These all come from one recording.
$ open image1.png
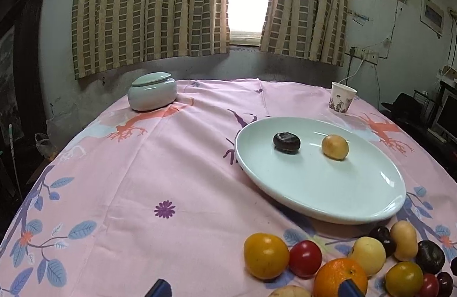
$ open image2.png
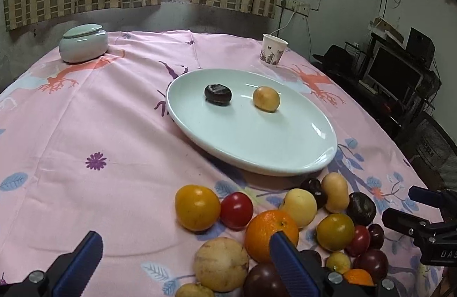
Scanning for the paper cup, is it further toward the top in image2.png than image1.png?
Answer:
Yes
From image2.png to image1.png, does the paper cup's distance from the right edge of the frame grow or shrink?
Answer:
Shrink
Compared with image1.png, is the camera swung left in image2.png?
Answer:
No
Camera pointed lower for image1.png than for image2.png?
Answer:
No
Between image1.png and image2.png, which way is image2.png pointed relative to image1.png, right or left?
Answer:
Right
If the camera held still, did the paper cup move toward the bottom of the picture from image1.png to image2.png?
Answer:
No
